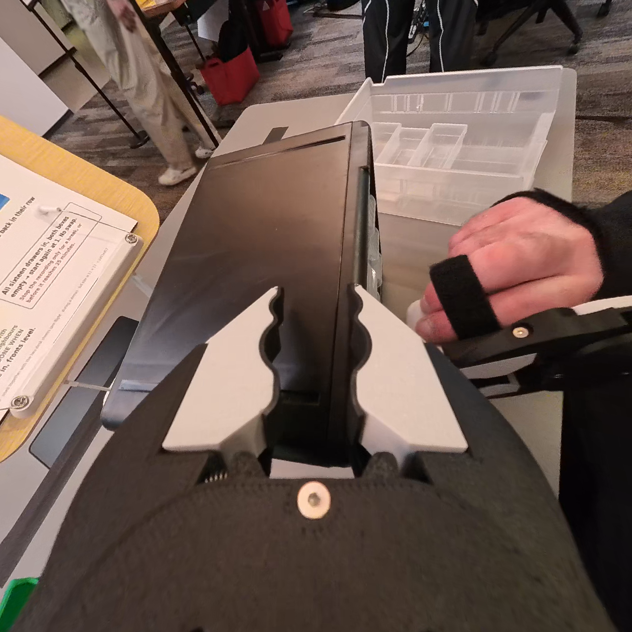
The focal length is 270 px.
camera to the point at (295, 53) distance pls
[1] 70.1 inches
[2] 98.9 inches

2

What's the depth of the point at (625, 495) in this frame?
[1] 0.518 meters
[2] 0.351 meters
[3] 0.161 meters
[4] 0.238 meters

4

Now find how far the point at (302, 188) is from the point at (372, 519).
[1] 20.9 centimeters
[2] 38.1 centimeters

1

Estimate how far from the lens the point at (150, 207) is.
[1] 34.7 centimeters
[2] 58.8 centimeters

1

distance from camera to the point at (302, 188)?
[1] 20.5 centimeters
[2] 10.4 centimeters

1

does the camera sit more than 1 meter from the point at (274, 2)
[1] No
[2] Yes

2

